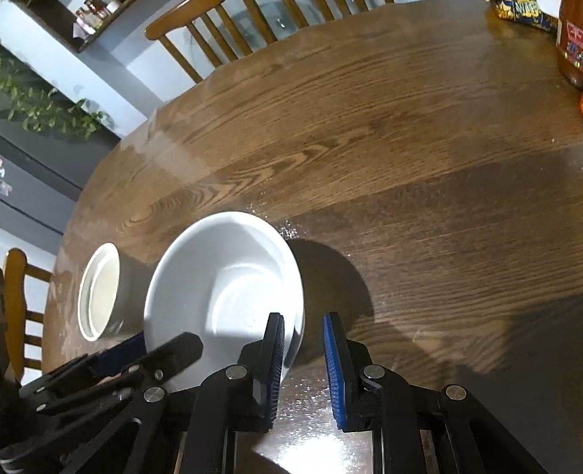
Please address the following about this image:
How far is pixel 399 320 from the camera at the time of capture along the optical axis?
0.452 feet

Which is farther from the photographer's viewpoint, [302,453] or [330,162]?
[330,162]

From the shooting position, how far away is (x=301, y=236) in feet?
0.616

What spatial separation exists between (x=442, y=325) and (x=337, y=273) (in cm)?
7.1

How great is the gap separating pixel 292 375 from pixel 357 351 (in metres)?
0.083

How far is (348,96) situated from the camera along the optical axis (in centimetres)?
22.5

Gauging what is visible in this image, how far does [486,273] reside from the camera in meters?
0.124

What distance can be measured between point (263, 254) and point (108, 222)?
0.326 m

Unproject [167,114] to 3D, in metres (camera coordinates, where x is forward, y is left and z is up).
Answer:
(0.399, 0.212, 0.211)

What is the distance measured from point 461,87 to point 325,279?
0.663ft

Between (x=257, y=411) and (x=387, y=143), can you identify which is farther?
(x=387, y=143)

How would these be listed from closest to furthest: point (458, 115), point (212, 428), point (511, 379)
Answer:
1. point (212, 428)
2. point (511, 379)
3. point (458, 115)

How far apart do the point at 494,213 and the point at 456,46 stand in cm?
20.8

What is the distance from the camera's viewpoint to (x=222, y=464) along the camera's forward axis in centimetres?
4.2

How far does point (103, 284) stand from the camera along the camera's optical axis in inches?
8.23

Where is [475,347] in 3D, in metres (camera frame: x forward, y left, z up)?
(0.112, -0.099, -0.058)

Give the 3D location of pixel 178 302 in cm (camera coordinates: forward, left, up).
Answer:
(17.6, 8.0, -4.5)

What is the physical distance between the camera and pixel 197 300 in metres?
0.183

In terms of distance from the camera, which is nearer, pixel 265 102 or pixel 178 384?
pixel 178 384

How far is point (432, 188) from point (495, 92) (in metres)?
0.125

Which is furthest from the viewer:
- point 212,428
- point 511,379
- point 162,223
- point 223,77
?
point 223,77

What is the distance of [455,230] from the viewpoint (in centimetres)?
14.2

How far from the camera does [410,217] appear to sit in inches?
6.24
